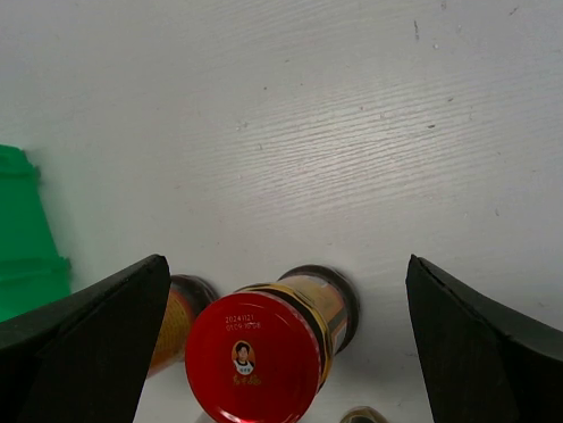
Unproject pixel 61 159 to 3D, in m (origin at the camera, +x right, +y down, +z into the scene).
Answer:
(-0.195, -0.046, 0.404)

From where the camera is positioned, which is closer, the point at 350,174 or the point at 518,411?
the point at 518,411

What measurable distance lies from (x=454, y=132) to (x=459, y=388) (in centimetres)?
23.7

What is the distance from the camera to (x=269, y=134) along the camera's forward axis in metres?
0.342

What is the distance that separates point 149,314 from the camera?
0.134 metres

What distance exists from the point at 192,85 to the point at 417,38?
0.581 feet

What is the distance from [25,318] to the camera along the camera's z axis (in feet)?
0.309

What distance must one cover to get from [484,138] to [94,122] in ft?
1.035

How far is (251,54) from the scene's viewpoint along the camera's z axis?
348 mm

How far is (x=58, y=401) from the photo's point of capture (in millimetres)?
86

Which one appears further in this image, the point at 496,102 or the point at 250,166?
the point at 250,166

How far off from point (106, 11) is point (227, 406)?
344mm

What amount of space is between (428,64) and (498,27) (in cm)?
5.1

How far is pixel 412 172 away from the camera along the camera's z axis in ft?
1.011

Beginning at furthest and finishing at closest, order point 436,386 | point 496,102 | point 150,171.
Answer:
point 150,171, point 496,102, point 436,386

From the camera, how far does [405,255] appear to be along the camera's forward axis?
0.309 metres

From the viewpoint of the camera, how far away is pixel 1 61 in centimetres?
42.6

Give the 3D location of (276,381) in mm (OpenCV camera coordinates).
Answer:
(-2, 75, 197)

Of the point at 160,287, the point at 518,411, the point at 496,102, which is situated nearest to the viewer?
the point at 518,411

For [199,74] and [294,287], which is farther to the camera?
[199,74]

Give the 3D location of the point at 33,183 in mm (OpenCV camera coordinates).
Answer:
(-221, -25, 407)

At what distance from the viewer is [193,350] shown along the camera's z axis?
0.210m

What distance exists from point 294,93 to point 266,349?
0.205 m
